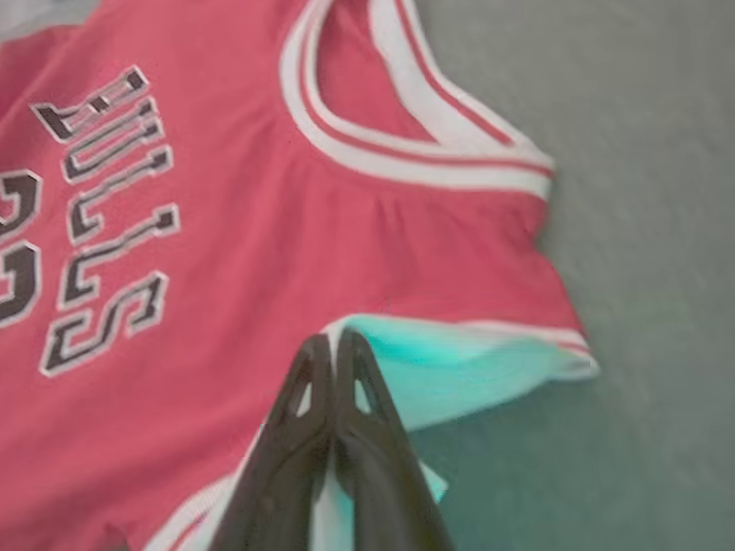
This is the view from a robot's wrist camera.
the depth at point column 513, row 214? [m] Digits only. 0.184
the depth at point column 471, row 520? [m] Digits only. 0.162
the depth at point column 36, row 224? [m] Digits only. 0.242
